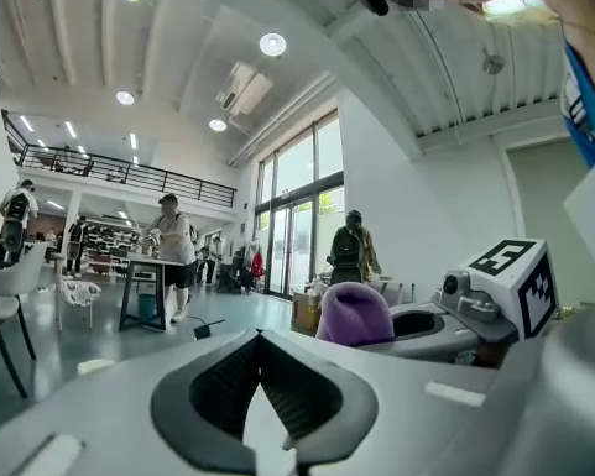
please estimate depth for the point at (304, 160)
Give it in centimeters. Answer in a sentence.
Measured from the camera, the point at (304, 160) is 480.1 cm away.
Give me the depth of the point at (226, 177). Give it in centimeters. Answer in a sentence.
Looking through the camera, the point at (226, 177) is about 633.7 cm away.
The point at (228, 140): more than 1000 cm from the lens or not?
no
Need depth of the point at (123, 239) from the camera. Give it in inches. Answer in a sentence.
The range from the camera to the point at (123, 239) is 165.1 in.
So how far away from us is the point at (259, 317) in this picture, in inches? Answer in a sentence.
In this image, the depth of the point at (259, 317) is roughly 116.3 in.
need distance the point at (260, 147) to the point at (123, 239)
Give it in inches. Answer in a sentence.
In the real scene, the point at (260, 147) and the point at (123, 239) are separated by 210.4 in, point to point.
